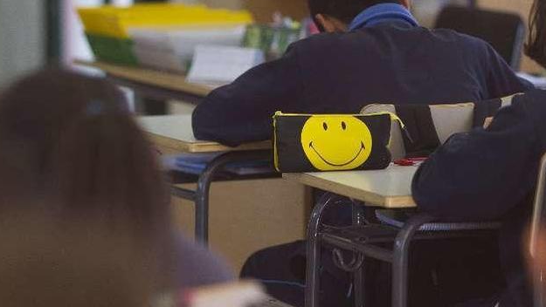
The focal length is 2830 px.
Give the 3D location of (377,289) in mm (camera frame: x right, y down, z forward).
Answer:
(229, 297, 6190)

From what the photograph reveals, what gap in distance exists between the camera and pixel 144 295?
162cm

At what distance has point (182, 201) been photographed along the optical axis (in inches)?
332

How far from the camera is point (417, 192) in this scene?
17.5 feet

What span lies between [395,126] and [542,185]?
4.73 ft

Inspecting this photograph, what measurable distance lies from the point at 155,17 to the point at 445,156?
497cm

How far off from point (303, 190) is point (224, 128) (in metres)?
1.80

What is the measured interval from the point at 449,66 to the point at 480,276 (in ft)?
2.02

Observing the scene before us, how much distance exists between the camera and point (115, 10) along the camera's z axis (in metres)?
10.3

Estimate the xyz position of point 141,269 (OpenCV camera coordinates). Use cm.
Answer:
(-8, 7, 164)

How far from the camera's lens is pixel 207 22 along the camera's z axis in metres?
9.88

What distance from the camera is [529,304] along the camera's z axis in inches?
207

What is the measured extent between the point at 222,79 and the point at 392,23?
7.11ft

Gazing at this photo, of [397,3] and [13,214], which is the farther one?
[397,3]

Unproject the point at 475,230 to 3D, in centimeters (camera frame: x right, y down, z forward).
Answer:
(42, 16, 587)

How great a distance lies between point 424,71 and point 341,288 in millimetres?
604

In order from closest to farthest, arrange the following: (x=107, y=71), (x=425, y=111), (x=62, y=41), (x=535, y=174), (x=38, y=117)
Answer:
(x=38, y=117) → (x=535, y=174) → (x=425, y=111) → (x=107, y=71) → (x=62, y=41)

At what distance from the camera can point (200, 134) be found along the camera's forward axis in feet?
22.3

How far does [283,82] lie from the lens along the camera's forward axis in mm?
6617

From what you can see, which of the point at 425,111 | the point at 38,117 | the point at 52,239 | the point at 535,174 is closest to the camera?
the point at 52,239

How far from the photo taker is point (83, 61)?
34.7ft

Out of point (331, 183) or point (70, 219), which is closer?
point (70, 219)

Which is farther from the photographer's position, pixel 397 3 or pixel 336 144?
pixel 397 3
